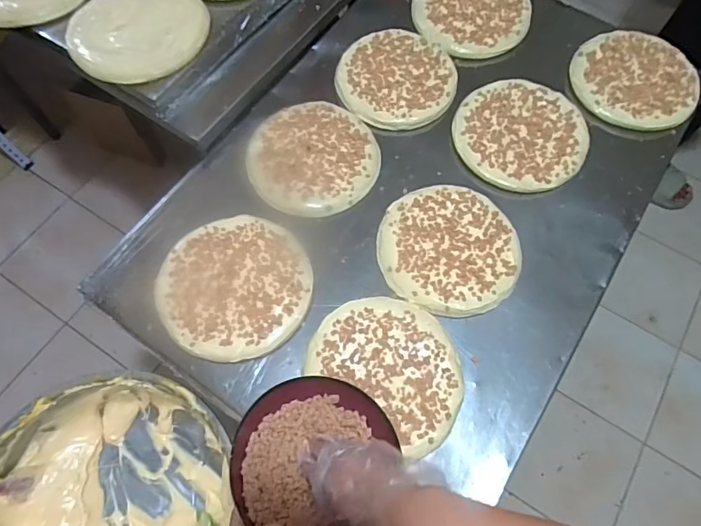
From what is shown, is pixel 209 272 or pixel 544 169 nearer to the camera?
pixel 209 272

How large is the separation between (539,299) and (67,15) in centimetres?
81.8

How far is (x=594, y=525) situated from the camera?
1.136 metres

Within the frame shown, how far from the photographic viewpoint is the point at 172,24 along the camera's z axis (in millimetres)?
683

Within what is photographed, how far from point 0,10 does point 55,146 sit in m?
0.979

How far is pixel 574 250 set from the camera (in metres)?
0.662

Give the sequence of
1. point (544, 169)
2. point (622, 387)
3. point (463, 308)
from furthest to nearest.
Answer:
point (622, 387) → point (544, 169) → point (463, 308)

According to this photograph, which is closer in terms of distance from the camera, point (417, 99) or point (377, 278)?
point (377, 278)

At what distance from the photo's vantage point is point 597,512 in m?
1.145

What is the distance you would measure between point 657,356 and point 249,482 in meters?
1.265

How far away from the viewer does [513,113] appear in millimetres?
738

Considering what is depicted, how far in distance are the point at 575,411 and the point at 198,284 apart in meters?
1.094

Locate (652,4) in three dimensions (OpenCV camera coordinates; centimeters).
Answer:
(124.1, -106.2, 190.2)

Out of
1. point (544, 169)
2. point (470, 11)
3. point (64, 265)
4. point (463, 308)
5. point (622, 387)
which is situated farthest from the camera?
point (64, 265)

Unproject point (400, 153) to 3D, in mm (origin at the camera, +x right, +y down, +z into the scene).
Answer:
(78, -172, 727)

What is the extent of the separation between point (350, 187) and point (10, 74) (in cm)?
132.1

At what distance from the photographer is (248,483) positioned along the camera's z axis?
0.450 meters

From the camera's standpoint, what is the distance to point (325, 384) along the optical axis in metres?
0.505

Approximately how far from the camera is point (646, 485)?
3.825 ft

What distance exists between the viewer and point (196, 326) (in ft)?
1.929

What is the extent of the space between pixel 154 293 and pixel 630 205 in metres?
0.693

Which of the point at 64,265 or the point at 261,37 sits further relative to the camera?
the point at 64,265

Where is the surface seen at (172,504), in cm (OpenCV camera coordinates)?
(-28.7, 38.9, 74.6)
